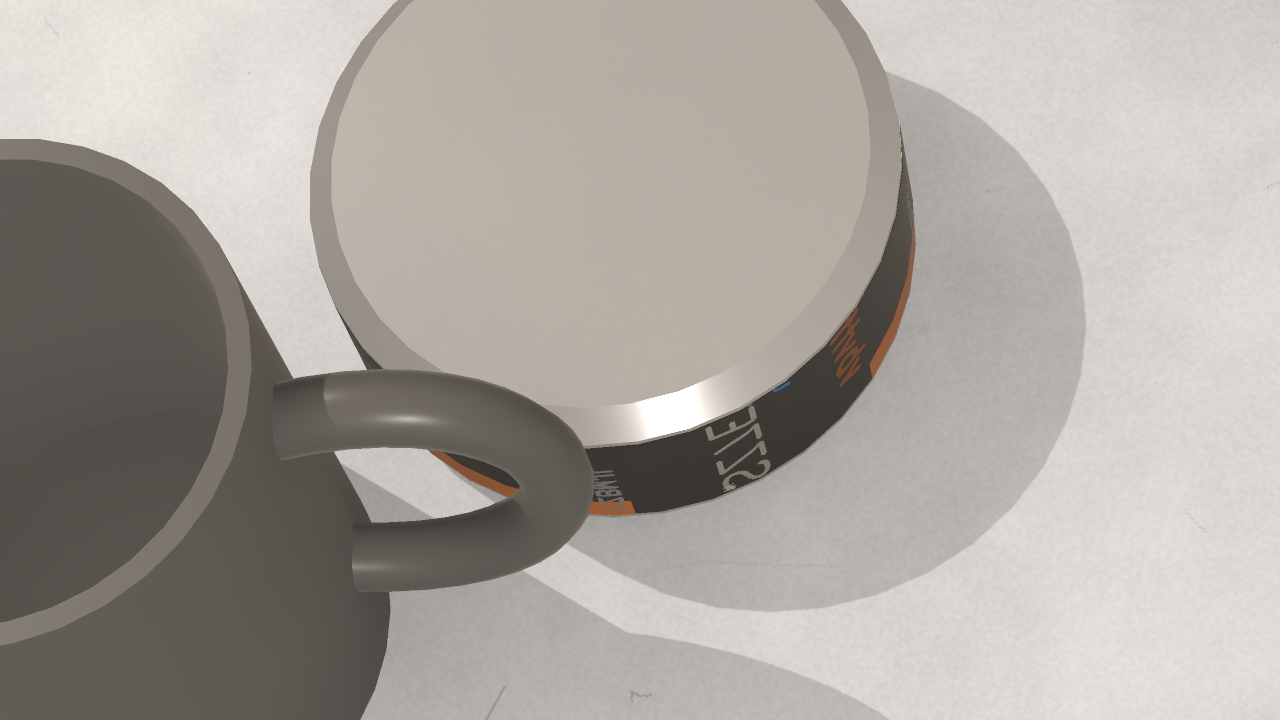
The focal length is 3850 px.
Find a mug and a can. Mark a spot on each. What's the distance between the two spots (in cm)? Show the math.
Mug: at (263, 503), depth ≈ 48.8 cm
Can: at (624, 224), depth ≈ 53.8 cm
Difference in the image plane ≈ 5.9 cm
Depth difference = 53.8 − 48.8 = 5.0 cm
Straight-line distance = √(difference in the image plane² + depth difference²) = √(5.9² + 5.0²) = 7.7 cm
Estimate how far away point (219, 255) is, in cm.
48.5
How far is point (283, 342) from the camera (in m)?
0.58
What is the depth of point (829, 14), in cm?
54.8
